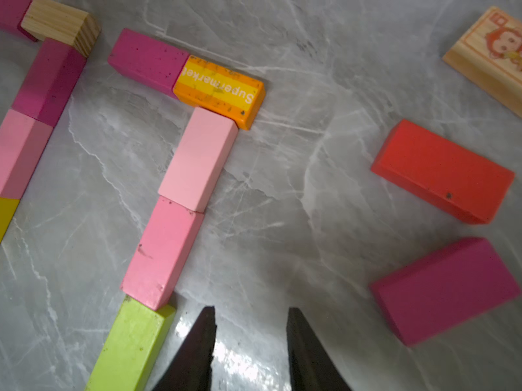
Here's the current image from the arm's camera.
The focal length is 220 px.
Say whether the green block at [129, 345] is left of the gripper. (Y/N)
Y.

how much further forward from the jaw tips to the green block at [129, 345]
No need to be exact. Write numbers in words.
Seventeen millimetres.

Relative to the claw's center line in the wrist camera, how far up or down is the green block at [129, 345]? No need to be exact. Write numbers in words.
Forty-seven millimetres down.

